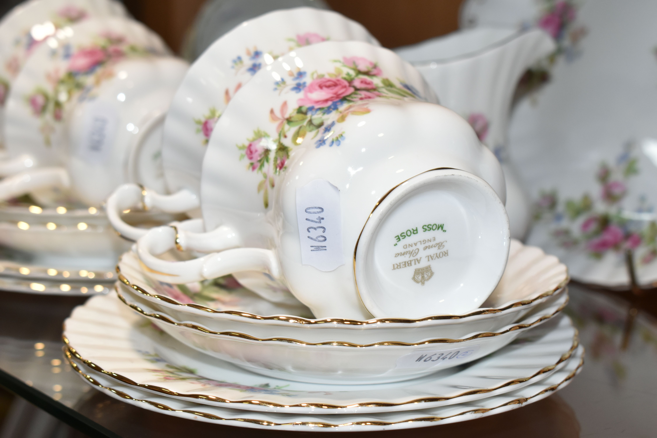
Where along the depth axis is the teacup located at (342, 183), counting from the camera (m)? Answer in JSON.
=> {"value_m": 0.274}
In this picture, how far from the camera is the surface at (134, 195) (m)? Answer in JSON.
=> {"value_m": 0.350}
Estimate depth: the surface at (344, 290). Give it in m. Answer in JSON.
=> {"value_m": 0.279}
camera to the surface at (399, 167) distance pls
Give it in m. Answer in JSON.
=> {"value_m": 0.272}
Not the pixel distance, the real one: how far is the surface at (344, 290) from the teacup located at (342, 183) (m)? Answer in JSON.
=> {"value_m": 0.032}
